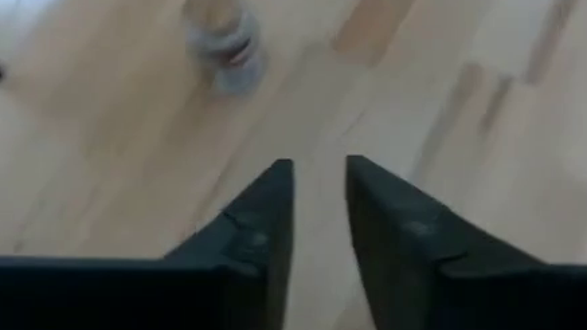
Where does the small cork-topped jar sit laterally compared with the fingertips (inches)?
1.4 in left
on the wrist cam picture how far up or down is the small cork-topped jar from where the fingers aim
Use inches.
0.7 in up
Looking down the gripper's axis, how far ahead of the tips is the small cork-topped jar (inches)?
4.7 in
